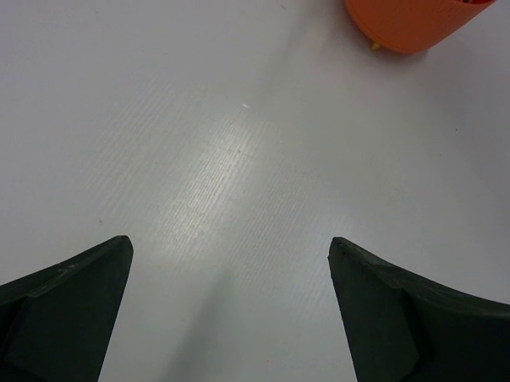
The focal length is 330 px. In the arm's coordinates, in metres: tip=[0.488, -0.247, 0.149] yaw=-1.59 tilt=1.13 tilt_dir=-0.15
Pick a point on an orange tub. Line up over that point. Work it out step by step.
Orange tub: at (402, 25)
Going straight down, the gripper lands at: (194, 262)
Offset right in the image ≈ 0.197 m
Offset up in the image ≈ 0.233 m
Image right, in the arm's axes = (cos(yaw), sin(yaw)) = (cos(-1.59), sin(-1.59)) = (-0.019, -1.000)
Image up, in the arm's axes = (-sin(yaw), cos(yaw)) = (1.000, -0.019)
Move = offset right × image right + offset up × image up = 0.197 × (-0.019, -1.000) + 0.233 × (1.000, -0.019) = (0.229, -0.201) m
New position = tip + move = (0.488, -0.247) + (0.229, -0.201) = (0.717, -0.448) m
Length of the move = √(0.229² + (-0.201)²) = 0.305 m
Lined up to begin with (within 0.02 m)? 0.305 ≥ 0.02, so no
